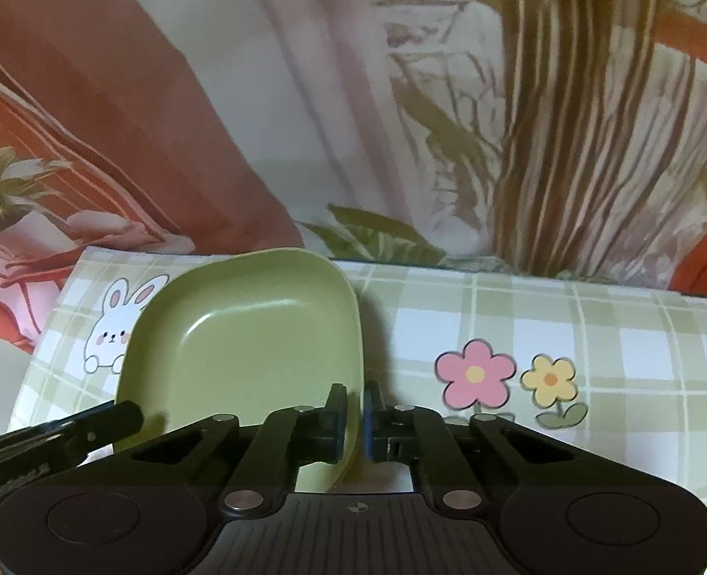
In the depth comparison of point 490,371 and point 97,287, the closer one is point 490,371.
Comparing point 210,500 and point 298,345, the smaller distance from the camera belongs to point 210,500.
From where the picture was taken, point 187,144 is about 7.7 inches away.
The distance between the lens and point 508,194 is 7.6 inches.
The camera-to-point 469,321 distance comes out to 7.7 inches.
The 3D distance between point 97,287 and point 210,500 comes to 12.5 inches.
